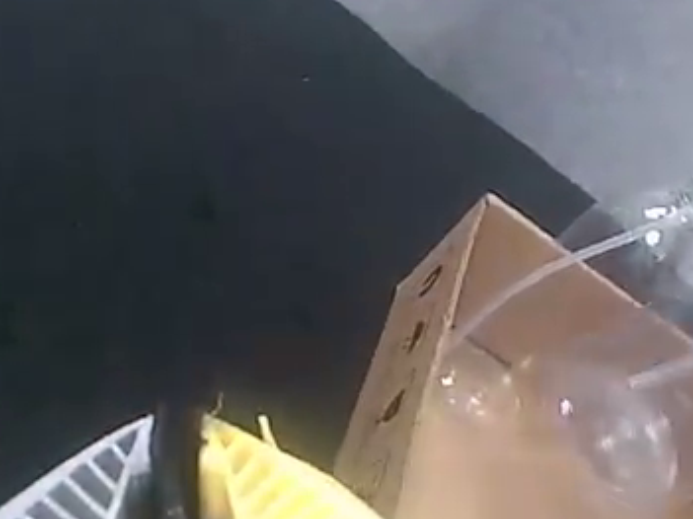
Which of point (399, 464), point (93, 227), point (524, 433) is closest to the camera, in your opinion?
point (399, 464)

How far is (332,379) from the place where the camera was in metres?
0.288

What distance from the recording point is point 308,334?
0.295 m

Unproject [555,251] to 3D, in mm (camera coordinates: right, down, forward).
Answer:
(69, -2, 306)

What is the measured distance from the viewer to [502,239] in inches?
12.23

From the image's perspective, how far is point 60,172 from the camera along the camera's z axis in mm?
277

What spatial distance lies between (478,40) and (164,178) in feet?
0.788

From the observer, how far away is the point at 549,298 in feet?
1.011

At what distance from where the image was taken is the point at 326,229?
1.102ft

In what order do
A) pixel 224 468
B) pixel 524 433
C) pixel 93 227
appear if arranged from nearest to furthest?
pixel 224 468, pixel 93 227, pixel 524 433

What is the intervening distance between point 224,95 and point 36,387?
0.165 metres

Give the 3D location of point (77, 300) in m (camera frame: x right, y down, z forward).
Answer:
(-0.076, 0.012, 0.249)

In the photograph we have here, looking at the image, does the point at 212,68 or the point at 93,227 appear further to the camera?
the point at 212,68

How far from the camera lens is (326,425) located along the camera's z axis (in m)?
0.274

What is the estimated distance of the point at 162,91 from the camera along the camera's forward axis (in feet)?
1.094

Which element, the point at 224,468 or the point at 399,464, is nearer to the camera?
the point at 224,468

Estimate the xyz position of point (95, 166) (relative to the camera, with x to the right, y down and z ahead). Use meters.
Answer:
(-0.082, -0.030, 0.288)

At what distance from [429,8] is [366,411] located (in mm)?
281

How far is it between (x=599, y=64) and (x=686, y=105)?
4.8cm

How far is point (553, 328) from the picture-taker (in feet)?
1.023

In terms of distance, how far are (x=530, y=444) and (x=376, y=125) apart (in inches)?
6.20

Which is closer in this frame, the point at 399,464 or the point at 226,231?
the point at 399,464

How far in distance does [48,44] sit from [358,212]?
0.131m
